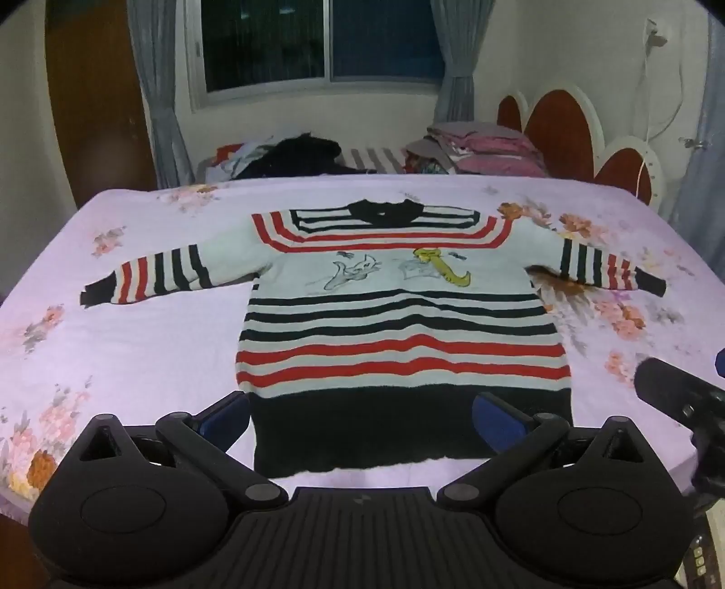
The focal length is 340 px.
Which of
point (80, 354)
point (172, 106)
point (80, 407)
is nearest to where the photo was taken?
point (80, 407)

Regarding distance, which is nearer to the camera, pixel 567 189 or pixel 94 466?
pixel 94 466

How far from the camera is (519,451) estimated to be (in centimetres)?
7.6

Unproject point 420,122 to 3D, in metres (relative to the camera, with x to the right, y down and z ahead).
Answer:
(0.358, -1.197, 1.865)

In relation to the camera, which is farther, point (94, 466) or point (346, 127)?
point (346, 127)

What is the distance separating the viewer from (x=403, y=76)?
1733 mm

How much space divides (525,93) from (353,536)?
7.011 ft

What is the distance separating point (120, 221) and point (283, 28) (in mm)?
1746

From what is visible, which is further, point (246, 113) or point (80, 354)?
point (246, 113)

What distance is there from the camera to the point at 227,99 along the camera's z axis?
1698mm

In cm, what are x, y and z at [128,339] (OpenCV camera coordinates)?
(-30.5, 3.3, 36.3)

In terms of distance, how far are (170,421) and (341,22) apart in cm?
225.1

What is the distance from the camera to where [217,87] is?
5.394 ft

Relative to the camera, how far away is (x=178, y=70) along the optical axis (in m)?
1.478

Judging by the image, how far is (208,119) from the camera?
1.739 metres

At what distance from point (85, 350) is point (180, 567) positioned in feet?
1.568

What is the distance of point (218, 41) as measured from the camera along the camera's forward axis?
4.686 feet

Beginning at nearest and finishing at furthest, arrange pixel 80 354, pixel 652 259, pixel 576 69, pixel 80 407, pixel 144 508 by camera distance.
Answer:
pixel 144 508 < pixel 80 407 < pixel 80 354 < pixel 652 259 < pixel 576 69

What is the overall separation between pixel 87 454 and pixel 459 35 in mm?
2347

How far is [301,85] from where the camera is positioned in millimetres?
1711

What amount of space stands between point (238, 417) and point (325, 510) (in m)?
0.078

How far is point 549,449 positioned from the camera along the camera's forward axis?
0.077 meters

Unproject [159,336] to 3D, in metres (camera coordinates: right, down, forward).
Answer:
(-0.251, 0.028, 0.364)
